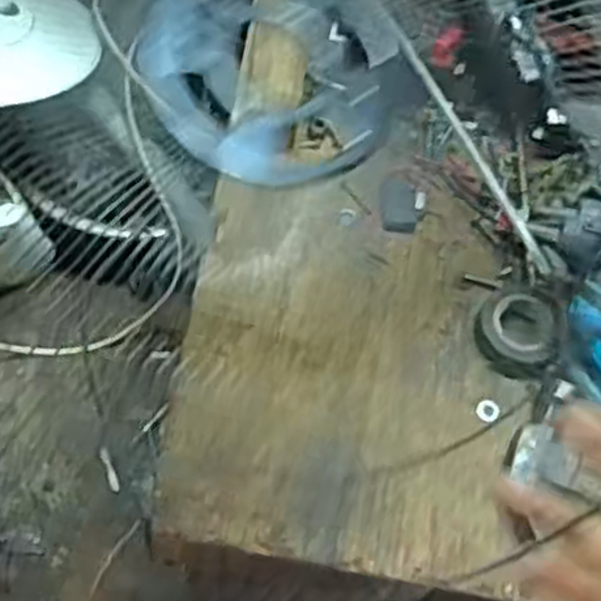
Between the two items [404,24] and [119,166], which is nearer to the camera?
[404,24]

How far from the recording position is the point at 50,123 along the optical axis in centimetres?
88.4

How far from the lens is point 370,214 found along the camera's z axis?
0.67 metres

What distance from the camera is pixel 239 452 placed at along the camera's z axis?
0.59 m

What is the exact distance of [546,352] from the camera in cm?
63.0

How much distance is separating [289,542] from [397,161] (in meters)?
0.30

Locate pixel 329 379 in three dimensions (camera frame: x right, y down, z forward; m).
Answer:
(0.019, 0.054, 0.621)

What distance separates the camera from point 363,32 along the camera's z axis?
0.71 metres

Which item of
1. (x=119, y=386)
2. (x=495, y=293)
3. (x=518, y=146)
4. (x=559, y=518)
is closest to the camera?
(x=559, y=518)

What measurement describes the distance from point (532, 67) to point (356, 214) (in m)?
0.18

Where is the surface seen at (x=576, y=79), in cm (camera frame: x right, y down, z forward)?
(20.4, -16.4, 70.7)

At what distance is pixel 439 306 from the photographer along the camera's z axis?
2.142 feet

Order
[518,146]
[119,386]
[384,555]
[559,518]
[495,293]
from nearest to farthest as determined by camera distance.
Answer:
[559,518], [384,555], [495,293], [518,146], [119,386]

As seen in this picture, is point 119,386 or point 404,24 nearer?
point 404,24

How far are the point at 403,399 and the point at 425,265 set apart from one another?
10.3 centimetres

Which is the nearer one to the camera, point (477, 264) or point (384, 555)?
point (384, 555)

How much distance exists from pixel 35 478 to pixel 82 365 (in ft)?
0.41

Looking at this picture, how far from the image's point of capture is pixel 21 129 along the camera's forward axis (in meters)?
0.88

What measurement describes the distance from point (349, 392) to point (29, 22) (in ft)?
1.69

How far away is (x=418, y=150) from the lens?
0.70m

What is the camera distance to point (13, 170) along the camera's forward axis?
0.90 metres

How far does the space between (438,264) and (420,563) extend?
215mm

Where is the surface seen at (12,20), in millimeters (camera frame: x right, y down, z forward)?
(-279, -271, 865)
